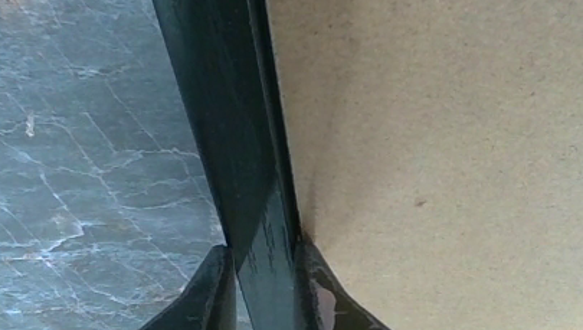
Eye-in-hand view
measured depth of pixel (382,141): 13.5 cm
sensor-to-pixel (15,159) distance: 14.5 cm
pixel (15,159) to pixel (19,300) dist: 7.2 cm
